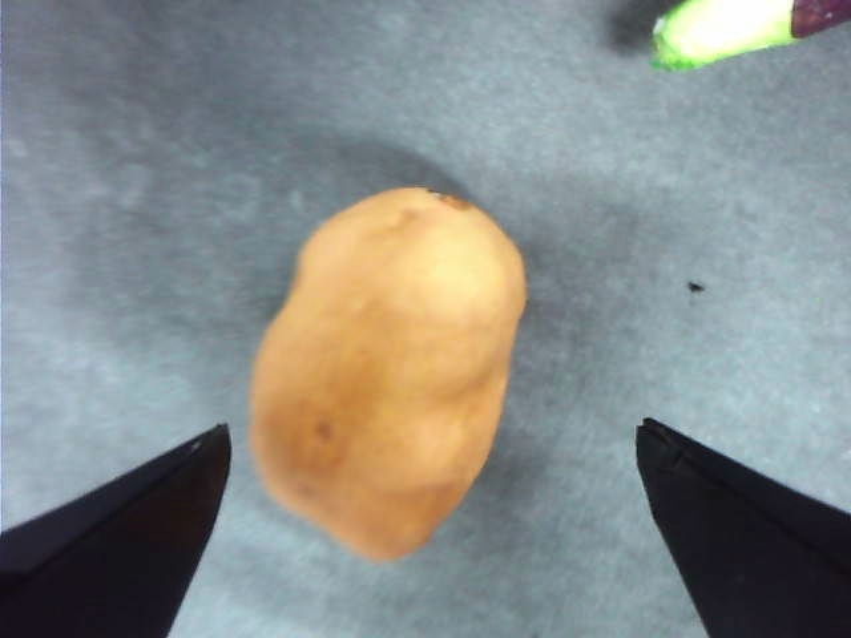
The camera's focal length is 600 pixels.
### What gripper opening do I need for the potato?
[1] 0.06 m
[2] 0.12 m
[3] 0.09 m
[1] 0.06 m

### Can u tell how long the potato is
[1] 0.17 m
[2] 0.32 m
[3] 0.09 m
[3] 0.09 m

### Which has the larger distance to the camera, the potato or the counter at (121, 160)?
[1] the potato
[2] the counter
[2] the counter

